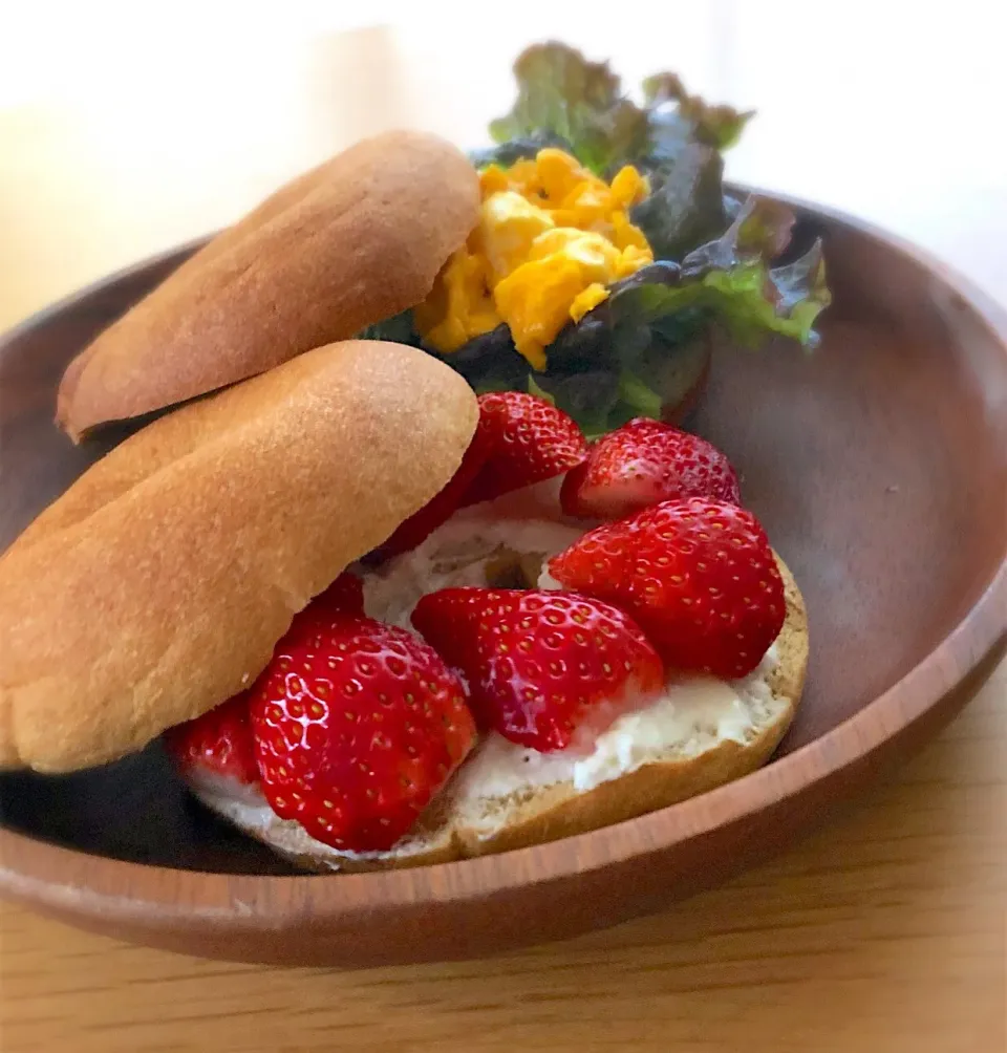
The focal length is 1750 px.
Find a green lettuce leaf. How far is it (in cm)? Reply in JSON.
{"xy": [677, 229], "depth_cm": 35.9}
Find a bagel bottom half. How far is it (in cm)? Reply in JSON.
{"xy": [564, 804], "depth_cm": 26.2}
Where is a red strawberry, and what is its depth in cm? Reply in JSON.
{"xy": [541, 660], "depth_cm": 26.4}
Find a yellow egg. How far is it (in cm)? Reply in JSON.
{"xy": [536, 255], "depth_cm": 33.6}
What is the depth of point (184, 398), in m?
0.307
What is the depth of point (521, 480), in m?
0.311
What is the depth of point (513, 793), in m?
0.265
